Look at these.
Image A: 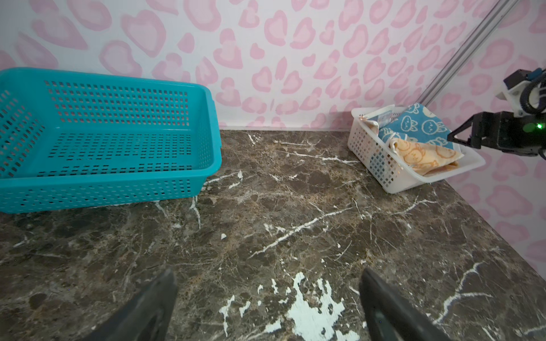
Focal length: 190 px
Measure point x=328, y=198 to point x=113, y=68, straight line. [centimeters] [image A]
roughly 53.9 cm
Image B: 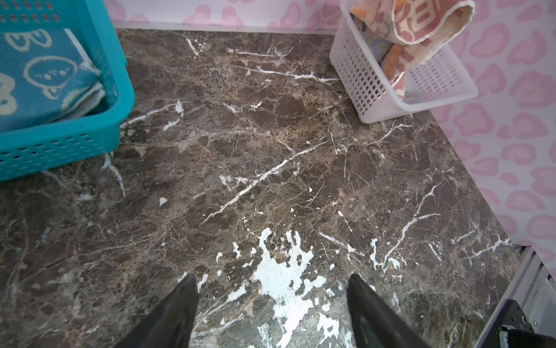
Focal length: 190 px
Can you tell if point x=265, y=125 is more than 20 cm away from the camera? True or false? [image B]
True
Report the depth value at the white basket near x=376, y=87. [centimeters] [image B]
That's 38.1 cm.
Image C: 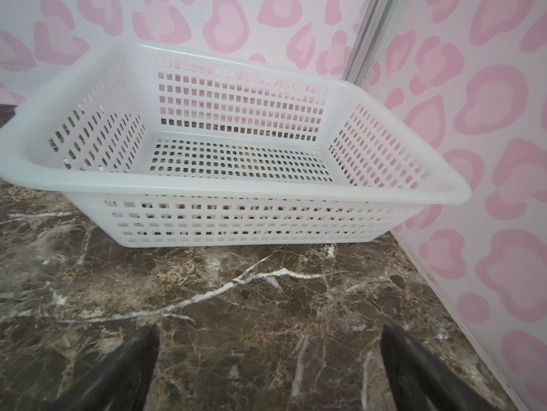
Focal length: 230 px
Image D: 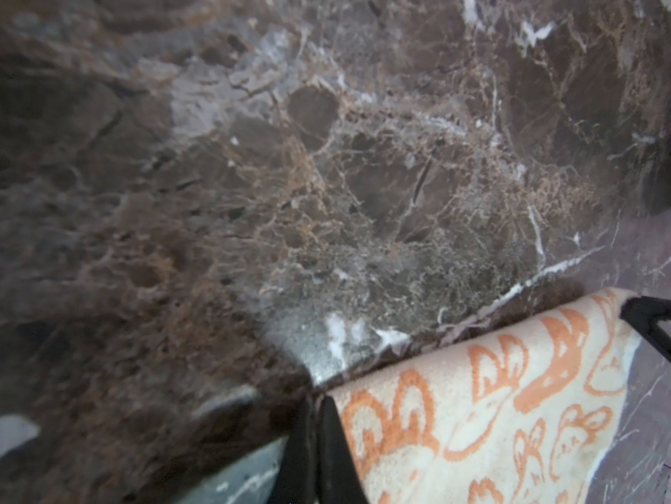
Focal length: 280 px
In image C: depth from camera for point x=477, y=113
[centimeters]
28.5 cm, roughly.
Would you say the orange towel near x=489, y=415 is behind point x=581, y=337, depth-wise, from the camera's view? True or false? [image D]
False
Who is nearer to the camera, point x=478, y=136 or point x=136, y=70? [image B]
Point x=136, y=70, I think.
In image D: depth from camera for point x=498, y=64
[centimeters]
It's 12.3 cm away.
